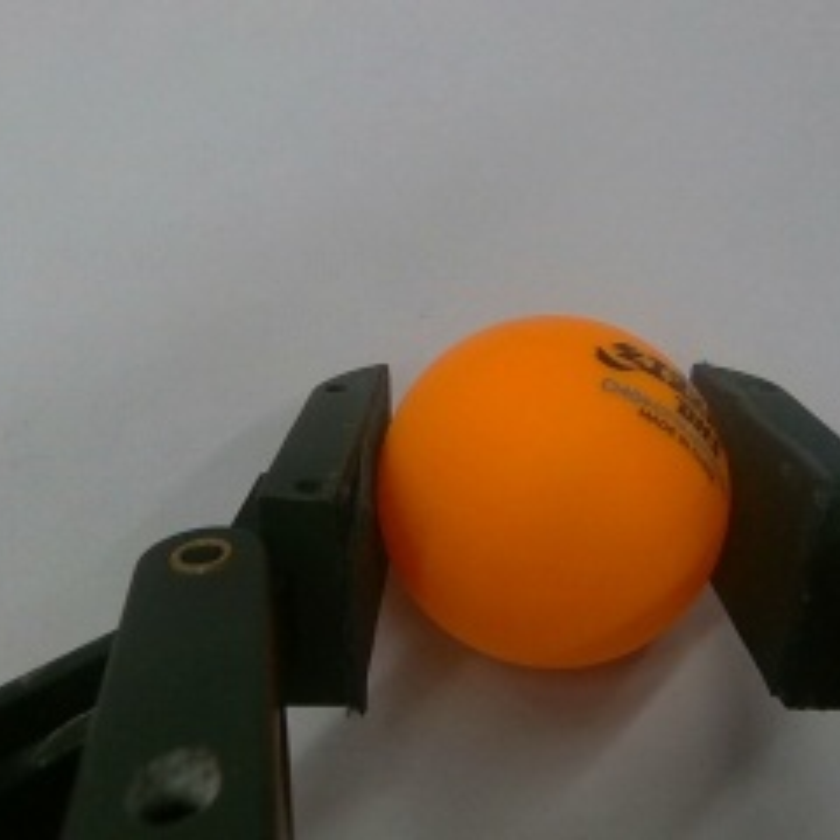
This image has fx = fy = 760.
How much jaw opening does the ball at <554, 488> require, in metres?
0.034
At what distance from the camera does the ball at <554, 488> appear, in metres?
0.065
